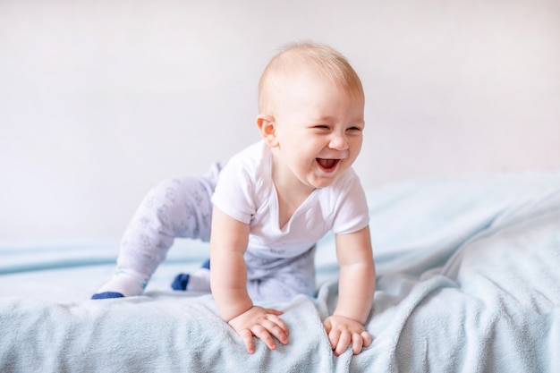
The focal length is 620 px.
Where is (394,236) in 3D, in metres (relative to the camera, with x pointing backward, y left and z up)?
(-1.61, -0.30, -0.13)

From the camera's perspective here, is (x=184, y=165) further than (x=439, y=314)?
Yes

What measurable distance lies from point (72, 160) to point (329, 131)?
1123mm

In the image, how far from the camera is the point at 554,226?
1212mm

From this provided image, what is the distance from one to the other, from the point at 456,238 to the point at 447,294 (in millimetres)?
323

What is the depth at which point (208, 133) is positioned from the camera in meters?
1.92

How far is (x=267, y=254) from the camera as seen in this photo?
48.6 inches

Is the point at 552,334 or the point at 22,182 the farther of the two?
the point at 22,182

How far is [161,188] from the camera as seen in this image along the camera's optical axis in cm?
125

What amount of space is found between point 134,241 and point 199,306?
244mm

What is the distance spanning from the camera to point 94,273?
1.43 metres

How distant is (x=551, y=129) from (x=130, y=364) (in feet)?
5.44

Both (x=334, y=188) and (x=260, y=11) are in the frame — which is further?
(x=260, y=11)

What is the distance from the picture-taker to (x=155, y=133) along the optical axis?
1891 mm

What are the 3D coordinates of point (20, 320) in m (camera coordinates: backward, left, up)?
(-0.88, 0.37, -0.19)

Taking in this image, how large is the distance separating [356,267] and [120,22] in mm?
1171

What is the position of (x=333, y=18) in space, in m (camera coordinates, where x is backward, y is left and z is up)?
(-1.95, -0.17, 0.53)

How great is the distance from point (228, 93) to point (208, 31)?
196 mm

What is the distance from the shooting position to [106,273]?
4.70 feet

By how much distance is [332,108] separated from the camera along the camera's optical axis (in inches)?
37.5

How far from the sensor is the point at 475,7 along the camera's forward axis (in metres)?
2.01
